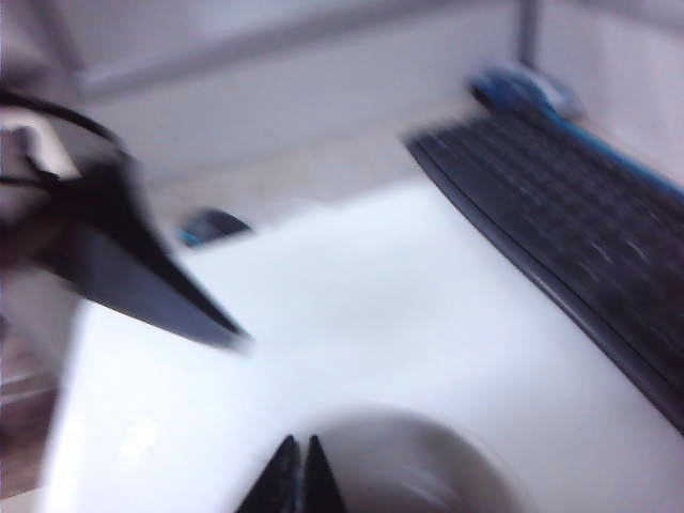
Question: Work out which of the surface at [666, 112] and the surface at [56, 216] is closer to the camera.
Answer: The surface at [56, 216].

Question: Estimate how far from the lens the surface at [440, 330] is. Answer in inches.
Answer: 12.8 inches.

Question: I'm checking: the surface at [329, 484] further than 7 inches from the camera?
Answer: No.

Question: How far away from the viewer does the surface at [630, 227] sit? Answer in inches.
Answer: 13.1 inches.

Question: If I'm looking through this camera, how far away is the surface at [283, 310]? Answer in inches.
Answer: 14.4 inches.

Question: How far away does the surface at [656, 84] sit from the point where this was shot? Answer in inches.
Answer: 18.9 inches.

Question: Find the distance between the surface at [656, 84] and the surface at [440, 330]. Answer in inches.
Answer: 14.2 inches.

